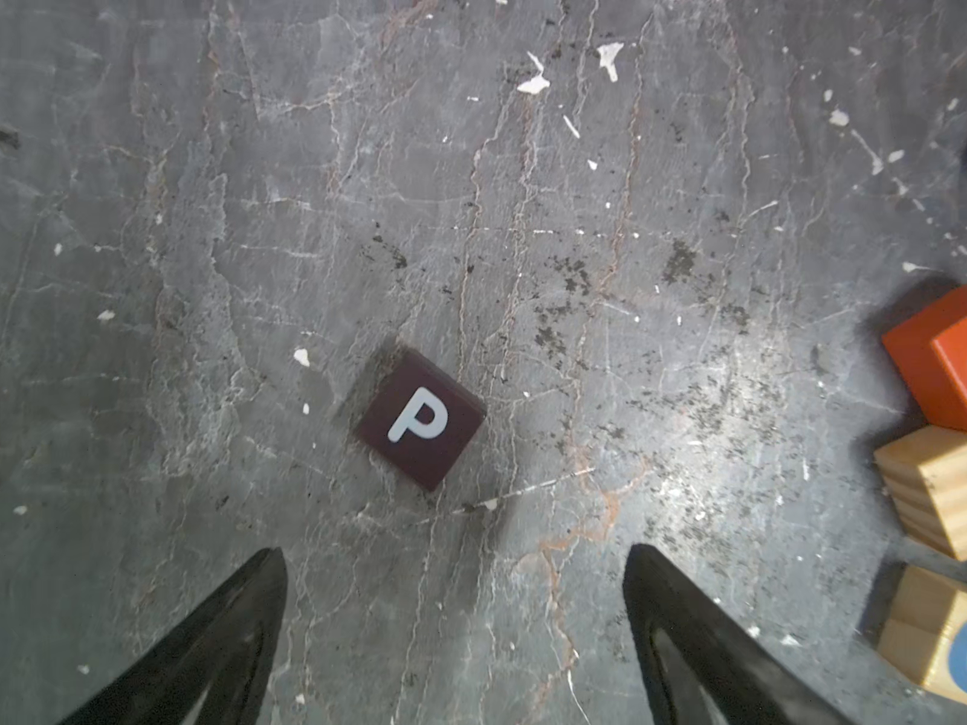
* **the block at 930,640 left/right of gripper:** Right.
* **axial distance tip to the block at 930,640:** 0.6 centimeters.
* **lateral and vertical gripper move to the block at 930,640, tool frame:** Right: 13.7 centimeters, down: 3.6 centimeters.
